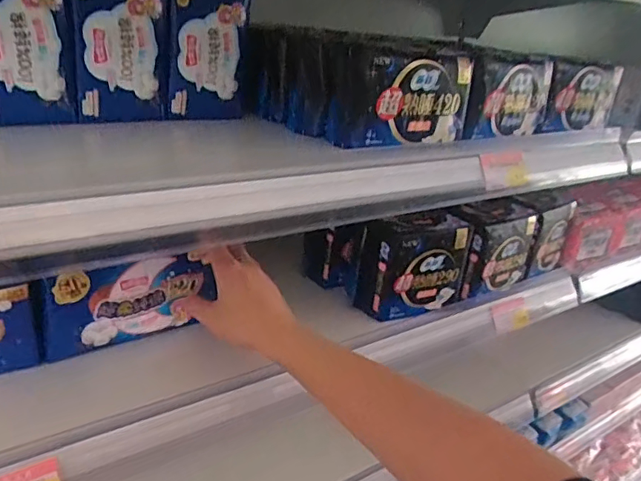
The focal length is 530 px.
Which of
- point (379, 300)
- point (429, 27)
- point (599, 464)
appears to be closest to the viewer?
point (379, 300)

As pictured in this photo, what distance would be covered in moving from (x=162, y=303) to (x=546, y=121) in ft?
1.644

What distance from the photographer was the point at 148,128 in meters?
0.537

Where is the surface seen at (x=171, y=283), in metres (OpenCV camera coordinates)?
(-0.148, 0.042, 0.529)

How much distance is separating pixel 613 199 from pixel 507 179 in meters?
0.411

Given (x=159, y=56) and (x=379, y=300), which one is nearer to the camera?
(x=159, y=56)

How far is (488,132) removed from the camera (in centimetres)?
60.0

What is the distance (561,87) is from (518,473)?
0.481 meters

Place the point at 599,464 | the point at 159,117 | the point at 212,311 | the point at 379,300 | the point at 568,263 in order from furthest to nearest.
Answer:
the point at 599,464 → the point at 568,263 → the point at 379,300 → the point at 159,117 → the point at 212,311

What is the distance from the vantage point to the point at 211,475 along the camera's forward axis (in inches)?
24.54

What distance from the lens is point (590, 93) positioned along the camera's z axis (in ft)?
2.197

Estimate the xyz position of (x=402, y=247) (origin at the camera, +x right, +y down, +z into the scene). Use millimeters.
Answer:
(89, 8, 577)

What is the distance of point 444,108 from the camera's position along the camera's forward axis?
532 mm

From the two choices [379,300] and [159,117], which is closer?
[159,117]

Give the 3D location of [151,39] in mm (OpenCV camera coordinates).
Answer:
(-158, -188, 498)

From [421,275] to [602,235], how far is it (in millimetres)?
378

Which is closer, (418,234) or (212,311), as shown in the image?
(212,311)

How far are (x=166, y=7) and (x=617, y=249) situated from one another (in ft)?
2.557

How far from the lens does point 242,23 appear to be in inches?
21.33

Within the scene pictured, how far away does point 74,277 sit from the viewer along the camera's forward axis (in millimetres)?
464

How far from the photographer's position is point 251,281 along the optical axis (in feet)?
1.592

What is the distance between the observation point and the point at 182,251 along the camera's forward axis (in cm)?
52.5
